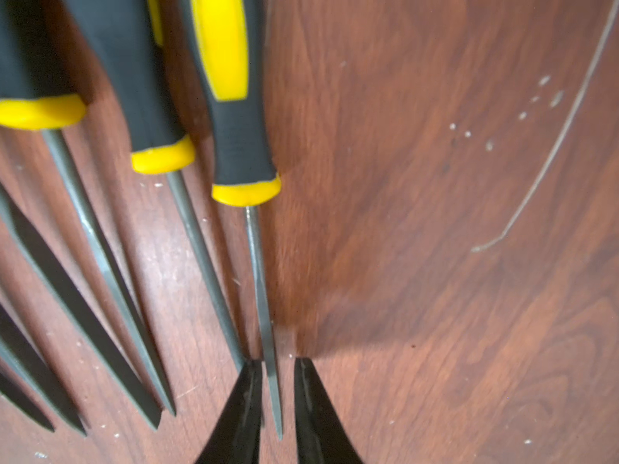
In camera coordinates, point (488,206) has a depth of 0.081 metres.
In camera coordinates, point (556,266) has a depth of 0.094 metres.
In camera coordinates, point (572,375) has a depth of 0.120 metres.
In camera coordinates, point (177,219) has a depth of 0.071 metres.
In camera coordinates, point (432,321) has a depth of 0.099 metres.
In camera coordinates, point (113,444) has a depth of 0.115 metres.
